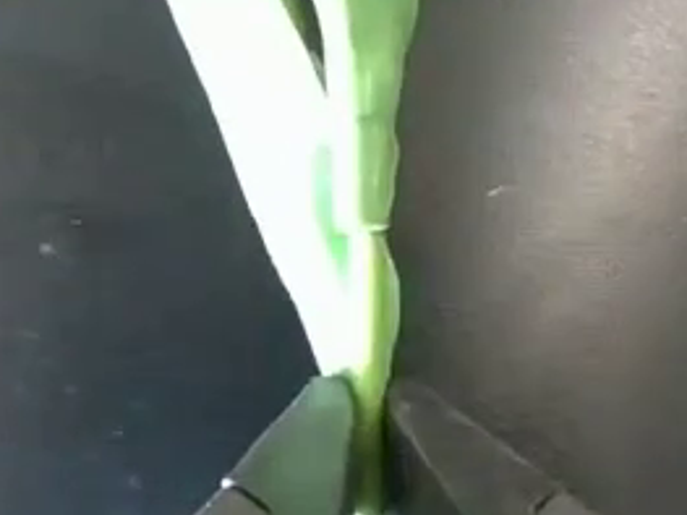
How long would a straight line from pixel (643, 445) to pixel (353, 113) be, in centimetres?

5.7

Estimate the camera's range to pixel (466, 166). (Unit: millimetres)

113

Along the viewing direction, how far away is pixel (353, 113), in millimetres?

102

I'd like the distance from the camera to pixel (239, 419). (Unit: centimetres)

11.4

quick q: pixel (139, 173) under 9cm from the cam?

Nope

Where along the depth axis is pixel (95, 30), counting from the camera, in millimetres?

116

